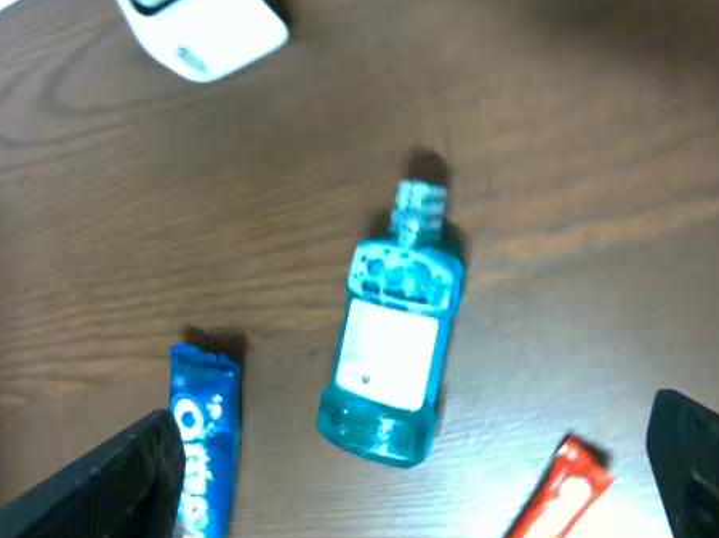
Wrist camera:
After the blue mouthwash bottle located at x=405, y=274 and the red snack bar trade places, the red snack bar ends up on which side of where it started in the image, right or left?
left

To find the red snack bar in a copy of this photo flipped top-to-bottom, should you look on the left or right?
right

